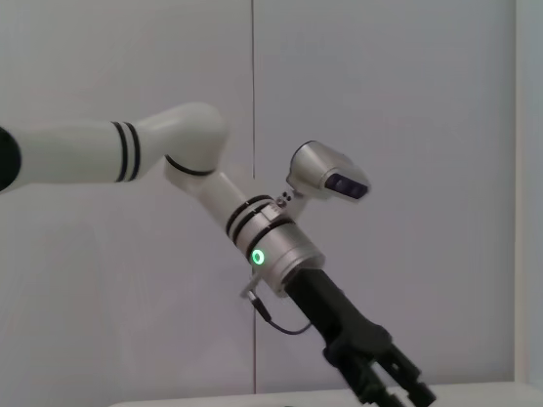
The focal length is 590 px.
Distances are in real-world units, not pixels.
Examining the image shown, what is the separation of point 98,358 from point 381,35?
49.7 centimetres

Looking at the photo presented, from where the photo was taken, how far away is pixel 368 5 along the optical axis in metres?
0.701

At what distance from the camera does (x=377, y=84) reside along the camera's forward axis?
0.711 metres

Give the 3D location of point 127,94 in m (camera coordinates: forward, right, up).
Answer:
(0.662, -0.160, 0.122)

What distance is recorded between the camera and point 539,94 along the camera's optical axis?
29.08 inches

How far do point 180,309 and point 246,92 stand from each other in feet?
0.860

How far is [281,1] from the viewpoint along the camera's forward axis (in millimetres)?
680

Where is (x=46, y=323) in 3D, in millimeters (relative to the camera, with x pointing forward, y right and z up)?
(660, -246, -131)

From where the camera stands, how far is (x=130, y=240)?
2.200ft

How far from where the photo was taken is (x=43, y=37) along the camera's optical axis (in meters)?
0.646

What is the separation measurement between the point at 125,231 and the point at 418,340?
379 millimetres

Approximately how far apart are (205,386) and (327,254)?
8.22 inches

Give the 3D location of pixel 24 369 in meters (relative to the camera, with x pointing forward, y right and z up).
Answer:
(0.659, -0.268, -0.181)

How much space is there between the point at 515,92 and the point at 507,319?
29.4 cm

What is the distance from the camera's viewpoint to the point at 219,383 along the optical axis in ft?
2.281

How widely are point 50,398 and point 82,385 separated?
3.6 centimetres

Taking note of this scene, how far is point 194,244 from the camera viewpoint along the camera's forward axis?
0.682 m

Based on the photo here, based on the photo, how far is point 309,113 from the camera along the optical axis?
698 millimetres
